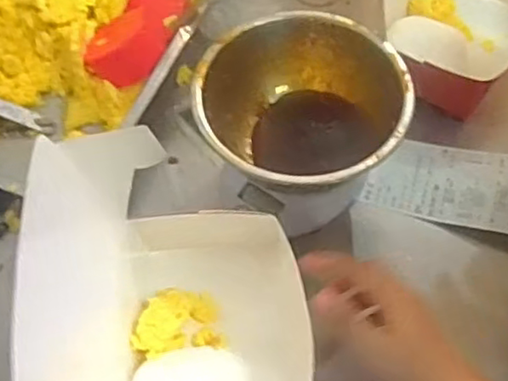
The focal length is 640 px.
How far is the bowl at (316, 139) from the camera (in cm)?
55.2
